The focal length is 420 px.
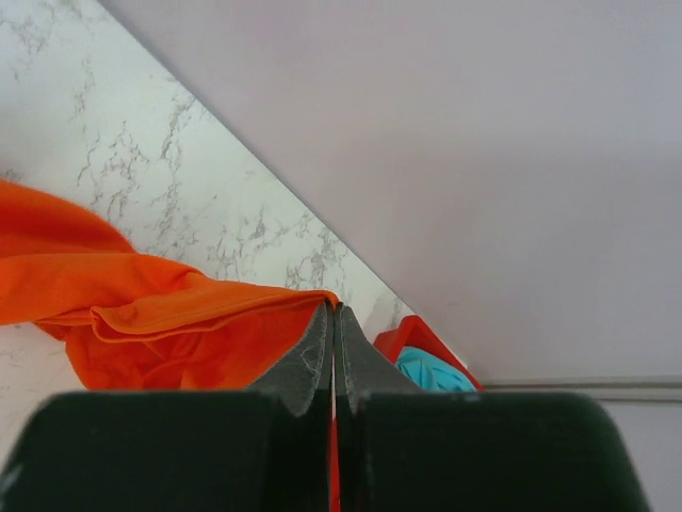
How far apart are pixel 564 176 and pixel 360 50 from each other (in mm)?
237

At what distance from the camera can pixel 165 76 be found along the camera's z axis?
52.3 centimetres

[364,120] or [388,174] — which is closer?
[364,120]

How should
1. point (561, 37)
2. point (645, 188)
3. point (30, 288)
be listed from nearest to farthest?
1. point (30, 288)
2. point (561, 37)
3. point (645, 188)

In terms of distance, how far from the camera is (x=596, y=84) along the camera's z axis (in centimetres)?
34.3

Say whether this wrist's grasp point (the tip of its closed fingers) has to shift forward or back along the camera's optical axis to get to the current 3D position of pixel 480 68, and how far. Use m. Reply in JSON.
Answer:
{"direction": "forward", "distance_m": 0.224}

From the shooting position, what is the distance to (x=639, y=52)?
1.038ft

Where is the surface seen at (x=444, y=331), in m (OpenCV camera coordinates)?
(0.178, 0.125, 0.701)

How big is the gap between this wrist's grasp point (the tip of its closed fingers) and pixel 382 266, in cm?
49.9

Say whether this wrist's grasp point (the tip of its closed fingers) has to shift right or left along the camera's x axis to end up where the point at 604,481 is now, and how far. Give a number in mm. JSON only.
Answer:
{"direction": "right", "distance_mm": 21}

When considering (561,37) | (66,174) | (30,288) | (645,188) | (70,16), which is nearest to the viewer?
(30,288)

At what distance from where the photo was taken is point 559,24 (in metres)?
0.323

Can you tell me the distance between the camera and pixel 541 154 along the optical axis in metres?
0.406

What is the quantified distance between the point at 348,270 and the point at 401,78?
29.9 cm

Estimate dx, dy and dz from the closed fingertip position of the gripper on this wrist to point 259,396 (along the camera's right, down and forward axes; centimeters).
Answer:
(-0.5, -0.9, -11.4)

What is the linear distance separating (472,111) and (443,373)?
1.187 feet

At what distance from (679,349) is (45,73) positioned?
31.40 inches

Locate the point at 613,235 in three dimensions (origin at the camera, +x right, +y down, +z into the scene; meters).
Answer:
(0.290, -0.023, 0.436)

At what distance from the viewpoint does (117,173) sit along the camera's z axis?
458 millimetres

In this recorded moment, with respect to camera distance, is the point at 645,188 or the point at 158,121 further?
the point at 158,121

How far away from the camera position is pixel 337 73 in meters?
0.436

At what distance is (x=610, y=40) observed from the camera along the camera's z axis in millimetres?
318

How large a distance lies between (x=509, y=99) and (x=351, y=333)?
35.1cm

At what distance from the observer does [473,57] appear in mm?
368

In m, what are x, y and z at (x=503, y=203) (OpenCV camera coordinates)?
(0.184, -0.060, 0.466)

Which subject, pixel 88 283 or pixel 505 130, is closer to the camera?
pixel 88 283

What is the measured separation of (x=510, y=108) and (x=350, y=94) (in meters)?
0.165
